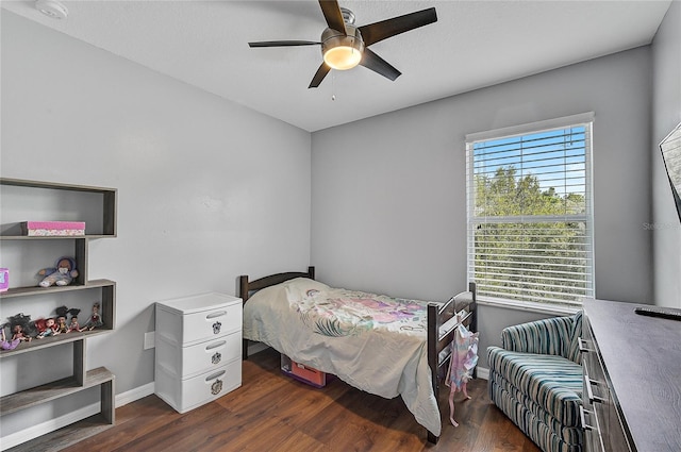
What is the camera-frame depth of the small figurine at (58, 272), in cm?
203.3
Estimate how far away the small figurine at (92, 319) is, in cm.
222.1
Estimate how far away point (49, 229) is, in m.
1.905
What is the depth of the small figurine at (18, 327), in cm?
190.6
